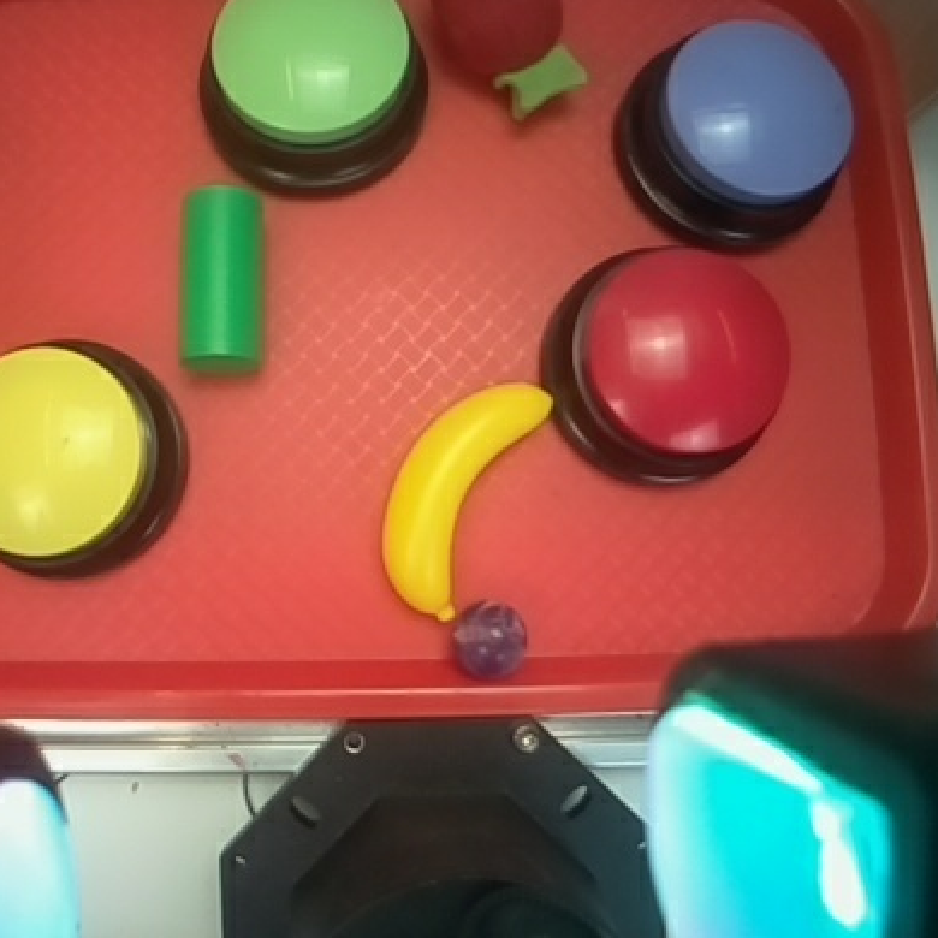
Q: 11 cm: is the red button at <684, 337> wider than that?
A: no
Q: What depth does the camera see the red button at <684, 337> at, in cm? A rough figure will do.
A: 26 cm
